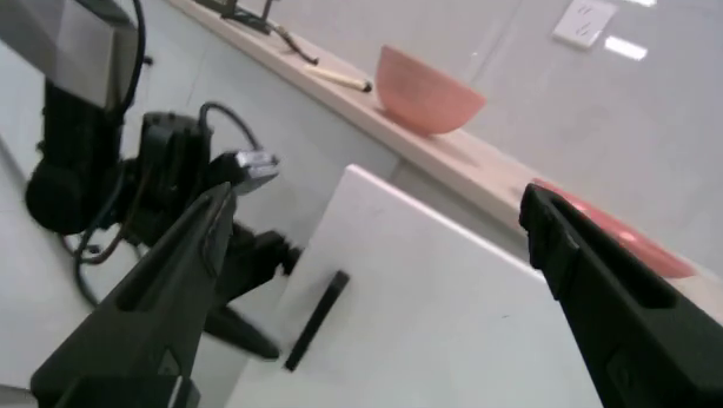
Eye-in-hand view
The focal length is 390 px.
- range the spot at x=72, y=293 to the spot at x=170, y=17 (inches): 28.4
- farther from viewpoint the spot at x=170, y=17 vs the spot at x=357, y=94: spot at x=170, y=17
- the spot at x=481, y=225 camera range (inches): 14.0
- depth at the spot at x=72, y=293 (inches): 36.7
